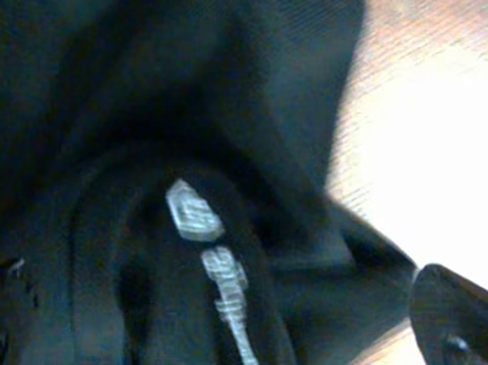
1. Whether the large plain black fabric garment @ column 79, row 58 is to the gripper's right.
No
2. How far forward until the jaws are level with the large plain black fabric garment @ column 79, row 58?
72 millimetres
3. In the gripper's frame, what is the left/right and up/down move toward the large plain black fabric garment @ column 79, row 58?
Left by 50 millimetres, then up by 32 millimetres
